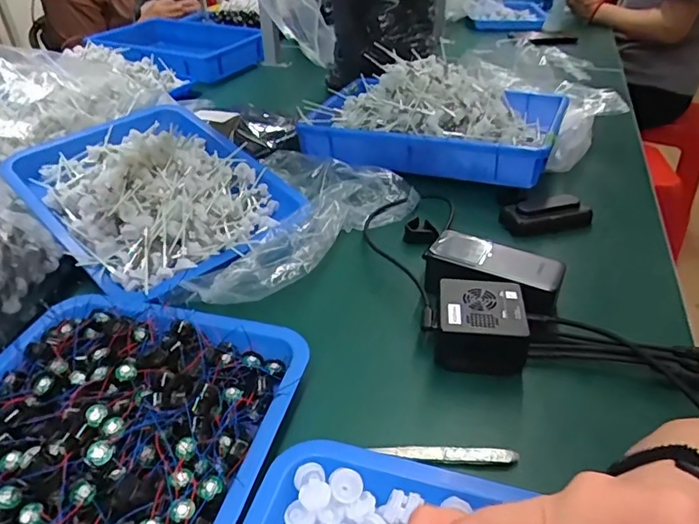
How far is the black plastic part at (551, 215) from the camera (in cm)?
64.7
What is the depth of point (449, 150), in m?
0.739
